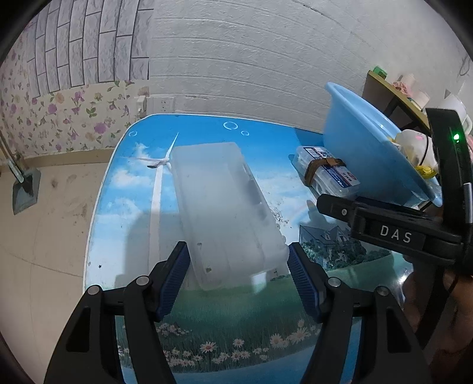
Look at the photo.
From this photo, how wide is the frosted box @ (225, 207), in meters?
0.059 m

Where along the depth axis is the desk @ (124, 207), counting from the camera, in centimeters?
13.0 cm

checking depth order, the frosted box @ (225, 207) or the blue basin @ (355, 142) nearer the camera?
the frosted box

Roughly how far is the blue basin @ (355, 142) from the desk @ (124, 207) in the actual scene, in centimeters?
23.9 cm

